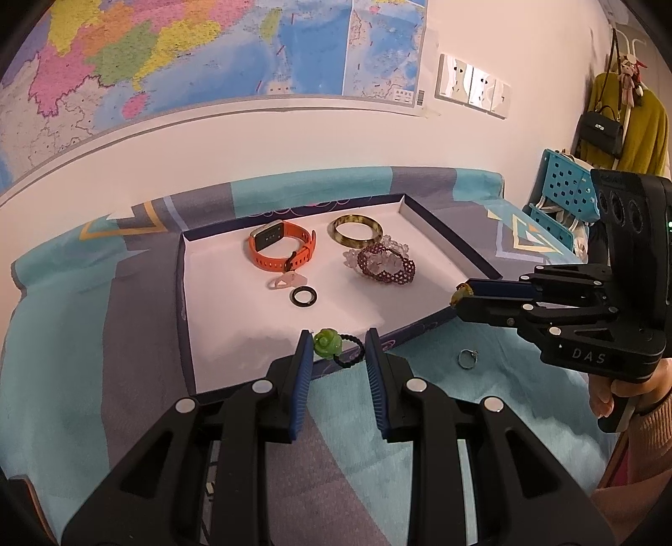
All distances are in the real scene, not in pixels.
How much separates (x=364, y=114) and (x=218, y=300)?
32.3 cm

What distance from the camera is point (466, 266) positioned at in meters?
0.28

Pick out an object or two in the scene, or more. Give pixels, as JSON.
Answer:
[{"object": "green rose ring", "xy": [326, 343]}]

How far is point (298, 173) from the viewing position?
34.6cm

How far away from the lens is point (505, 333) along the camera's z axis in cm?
21.7

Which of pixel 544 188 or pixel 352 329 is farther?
pixel 544 188

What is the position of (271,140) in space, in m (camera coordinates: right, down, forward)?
(-0.087, -0.174, 0.305)

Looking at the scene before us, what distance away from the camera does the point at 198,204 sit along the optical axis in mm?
292

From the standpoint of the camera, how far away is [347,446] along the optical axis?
14.1 centimetres

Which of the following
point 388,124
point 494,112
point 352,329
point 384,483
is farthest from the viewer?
point 494,112

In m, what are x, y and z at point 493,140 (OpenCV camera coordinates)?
(0.369, -0.309, 0.471)

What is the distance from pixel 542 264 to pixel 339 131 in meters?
0.38

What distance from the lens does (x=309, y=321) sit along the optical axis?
21.3cm

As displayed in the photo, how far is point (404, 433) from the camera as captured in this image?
0.07 meters

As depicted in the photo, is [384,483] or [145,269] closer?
[384,483]

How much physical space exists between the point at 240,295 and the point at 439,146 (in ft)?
1.43

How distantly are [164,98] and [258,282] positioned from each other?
254 millimetres

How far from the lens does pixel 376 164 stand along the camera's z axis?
398 mm
